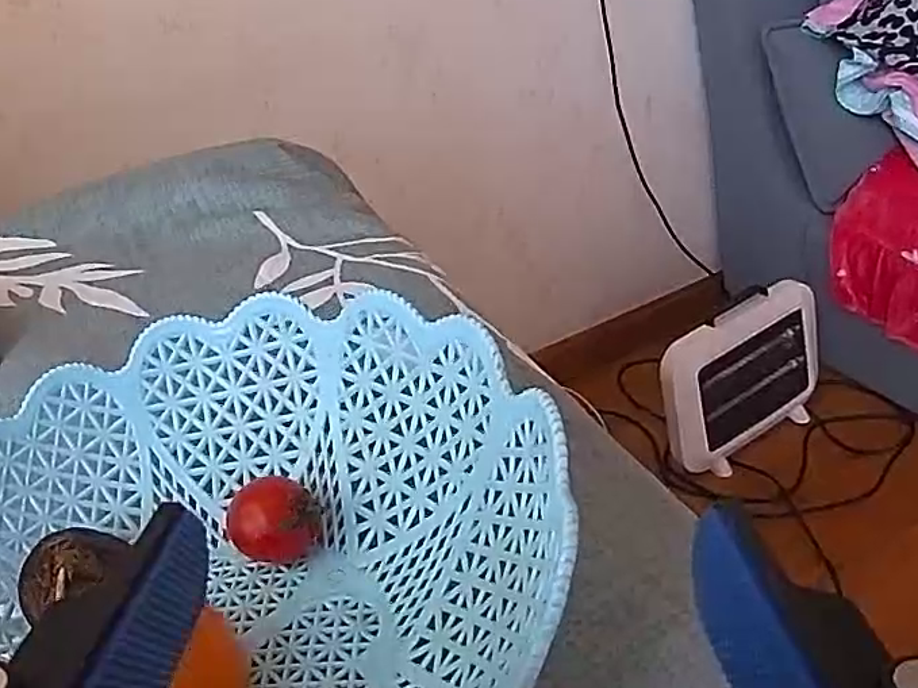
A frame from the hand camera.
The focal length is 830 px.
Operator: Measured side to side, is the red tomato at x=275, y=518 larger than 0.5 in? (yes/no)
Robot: yes
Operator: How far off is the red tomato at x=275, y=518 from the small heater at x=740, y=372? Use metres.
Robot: 1.137
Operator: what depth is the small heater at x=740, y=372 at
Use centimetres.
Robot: 124.4
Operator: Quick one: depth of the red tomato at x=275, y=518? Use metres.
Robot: 0.231
